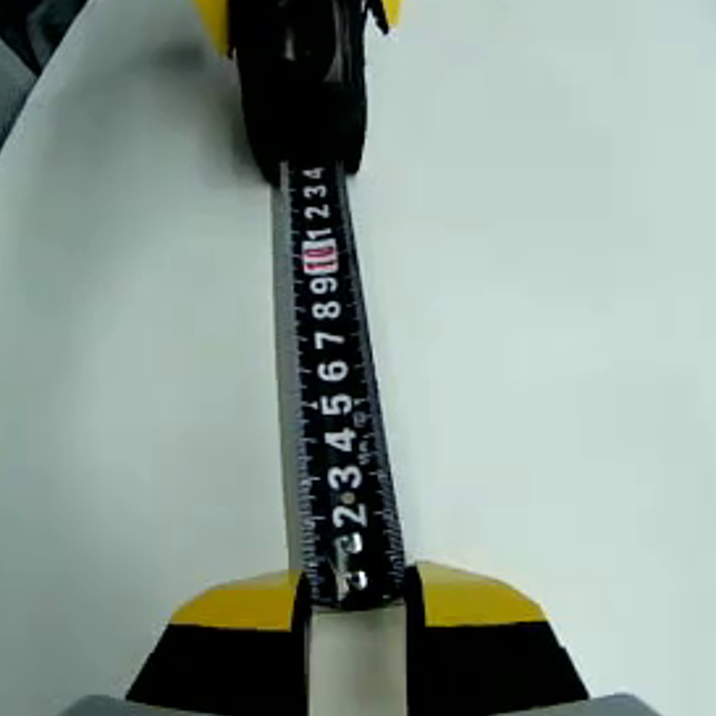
Along the camera's viewing axis, the tape measure located at (334, 420) is 6 in out.
A gripper closing on the tape measure located at (334, 420) needs an opening of about 1 in.
